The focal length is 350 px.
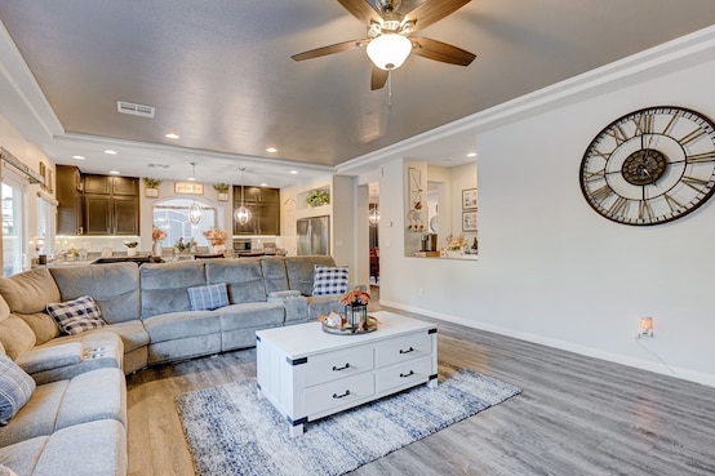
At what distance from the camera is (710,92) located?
2808 mm

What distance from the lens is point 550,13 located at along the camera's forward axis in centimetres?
230

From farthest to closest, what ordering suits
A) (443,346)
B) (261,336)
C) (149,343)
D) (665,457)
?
(443,346) → (149,343) → (261,336) → (665,457)

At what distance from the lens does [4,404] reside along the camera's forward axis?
158cm

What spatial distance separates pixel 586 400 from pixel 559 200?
2.05 m

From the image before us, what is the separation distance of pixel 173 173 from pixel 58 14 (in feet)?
18.1

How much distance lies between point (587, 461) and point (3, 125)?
5747 millimetres

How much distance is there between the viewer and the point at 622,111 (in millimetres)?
3286

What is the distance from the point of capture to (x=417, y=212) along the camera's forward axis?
5.85 m

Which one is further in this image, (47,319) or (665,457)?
(47,319)

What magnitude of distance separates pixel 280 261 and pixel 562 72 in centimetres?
368

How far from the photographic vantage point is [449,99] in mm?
3701

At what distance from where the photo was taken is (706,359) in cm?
285

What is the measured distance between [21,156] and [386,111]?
14.2 feet

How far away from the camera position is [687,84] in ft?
9.57

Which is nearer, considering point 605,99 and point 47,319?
point 47,319

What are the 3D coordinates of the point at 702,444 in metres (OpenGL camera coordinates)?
(2.01, -1.21, -2.04)

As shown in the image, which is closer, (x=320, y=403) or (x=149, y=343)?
(x=320, y=403)

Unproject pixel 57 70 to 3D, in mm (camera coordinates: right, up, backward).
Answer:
(-2510, 1402, -2996)

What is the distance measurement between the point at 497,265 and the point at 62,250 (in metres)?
8.11

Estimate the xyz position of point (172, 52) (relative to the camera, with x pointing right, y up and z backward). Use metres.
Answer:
(-1.41, 1.42, -2.73)

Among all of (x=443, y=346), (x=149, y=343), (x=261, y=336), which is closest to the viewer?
(x=261, y=336)

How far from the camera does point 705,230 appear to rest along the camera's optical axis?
2839 mm
